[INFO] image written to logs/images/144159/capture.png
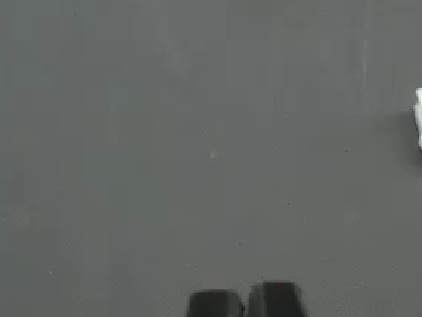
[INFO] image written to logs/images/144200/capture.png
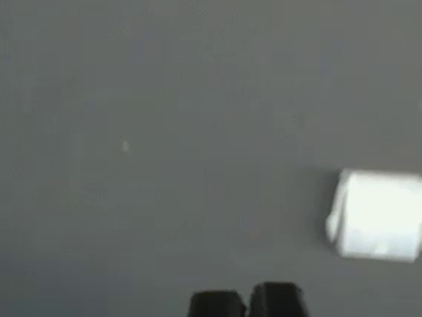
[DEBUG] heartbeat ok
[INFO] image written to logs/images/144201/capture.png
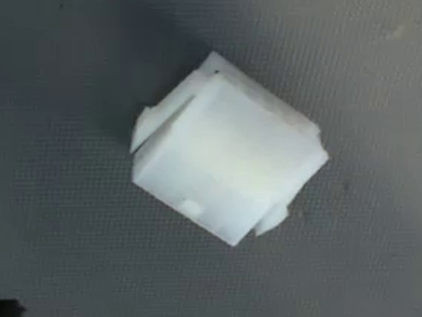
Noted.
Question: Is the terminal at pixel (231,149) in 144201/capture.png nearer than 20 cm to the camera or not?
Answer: yep

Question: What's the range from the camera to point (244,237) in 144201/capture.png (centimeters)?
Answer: Maybe 17 cm.

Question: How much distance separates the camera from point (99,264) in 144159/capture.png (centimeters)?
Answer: Somewhere near 28 cm.

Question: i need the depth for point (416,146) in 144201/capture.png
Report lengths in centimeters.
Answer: Close to 16 cm.

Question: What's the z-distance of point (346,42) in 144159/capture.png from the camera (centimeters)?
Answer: Its depth is about 31 cm.

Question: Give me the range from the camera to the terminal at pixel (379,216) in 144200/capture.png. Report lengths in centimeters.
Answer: Its depth is about 27 cm.

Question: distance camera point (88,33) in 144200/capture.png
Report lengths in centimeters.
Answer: About 26 cm from the camera.

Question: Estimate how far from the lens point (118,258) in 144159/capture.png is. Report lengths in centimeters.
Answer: It's 28 cm away.

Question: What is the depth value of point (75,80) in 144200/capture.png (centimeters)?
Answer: Looks like 26 cm.

